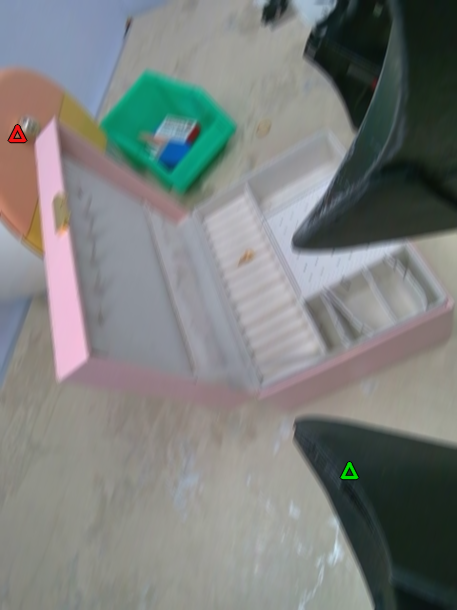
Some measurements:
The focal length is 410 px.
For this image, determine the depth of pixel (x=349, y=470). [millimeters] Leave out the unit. 96
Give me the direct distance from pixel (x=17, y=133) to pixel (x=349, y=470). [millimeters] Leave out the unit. 463
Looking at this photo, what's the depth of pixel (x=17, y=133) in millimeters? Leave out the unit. 424
